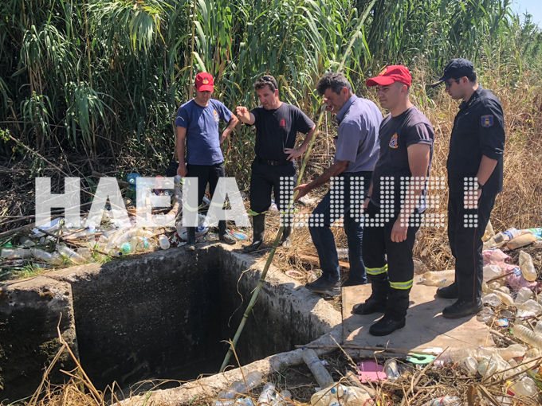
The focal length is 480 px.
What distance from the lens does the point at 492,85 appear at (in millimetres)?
5988

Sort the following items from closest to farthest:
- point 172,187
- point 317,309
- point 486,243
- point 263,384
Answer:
1. point 263,384
2. point 317,309
3. point 486,243
4. point 172,187

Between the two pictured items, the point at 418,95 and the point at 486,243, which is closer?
the point at 486,243

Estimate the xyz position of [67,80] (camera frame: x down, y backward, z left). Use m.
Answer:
(-1.24, -4.79, 2.07)

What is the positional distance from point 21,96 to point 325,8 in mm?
3283

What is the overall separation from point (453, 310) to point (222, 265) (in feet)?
6.85

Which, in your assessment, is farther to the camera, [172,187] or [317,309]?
[172,187]

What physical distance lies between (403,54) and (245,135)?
3518 millimetres

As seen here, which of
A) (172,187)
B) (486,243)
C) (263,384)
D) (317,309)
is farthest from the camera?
(172,187)

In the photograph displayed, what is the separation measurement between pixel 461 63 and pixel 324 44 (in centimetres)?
206

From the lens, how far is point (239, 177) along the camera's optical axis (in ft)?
16.8

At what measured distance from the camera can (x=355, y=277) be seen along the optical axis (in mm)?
3497

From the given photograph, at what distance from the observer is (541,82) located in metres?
7.01

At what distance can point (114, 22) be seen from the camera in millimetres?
4449

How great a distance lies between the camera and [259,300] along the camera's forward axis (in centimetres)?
376

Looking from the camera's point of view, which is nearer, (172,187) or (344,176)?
(344,176)

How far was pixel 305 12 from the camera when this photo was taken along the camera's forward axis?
475 cm

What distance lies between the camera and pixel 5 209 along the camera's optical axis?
448cm

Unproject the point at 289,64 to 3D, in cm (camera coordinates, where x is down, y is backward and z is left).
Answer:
(-134, -457, -18)

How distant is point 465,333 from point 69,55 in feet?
14.3

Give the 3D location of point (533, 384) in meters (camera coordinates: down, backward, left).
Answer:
(0.85, -2.23, -1.23)

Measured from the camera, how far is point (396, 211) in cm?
270

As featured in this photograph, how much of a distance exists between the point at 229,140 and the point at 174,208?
2.90 feet
